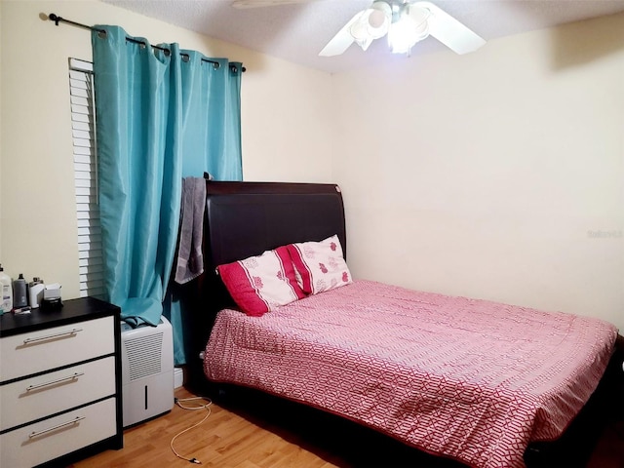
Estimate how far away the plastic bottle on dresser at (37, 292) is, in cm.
206.4
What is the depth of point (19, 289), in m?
2.018
